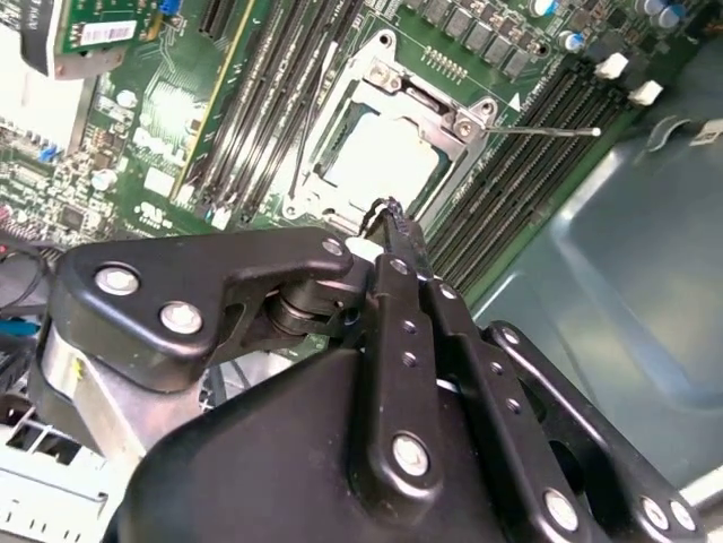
### please estimate depth for the cpu at 380,157
I need it in millimetres. Use a full sentence.
The z-distance from the camera to the cpu at 380,157 is 215mm.

### Measure the straight-line distance from the cpu at 380,157 to point 671,260. I need it in millimetres. Use a full sentence.
The vector from the cpu at 380,157 to point 671,260 has a length of 127mm.

### Can you tell how far point 498,284 is from the camera in millimetres? Use a full sentence.
The distance from the camera to point 498,284 is 254mm.

### Is it point 209,434 or point 261,141 that's closer to the camera? Use a full sentence.
Between point 209,434 and point 261,141, the one closer to the camera is point 209,434.

### If I'm looking through this camera, how far away is point 671,260 in millimetres? Use a full sentence.
From the lens, point 671,260 is about 161mm away.

### Could you estimate how far point 680,195 is from the camera in millimetres? Use a full sentence.
The image puts point 680,195 at a depth of 171mm.

### What's the distance to point 697,519 from the camera position in millimetres? Use a full sentence.
Along the camera's viewing axis, point 697,519 is 87mm out.

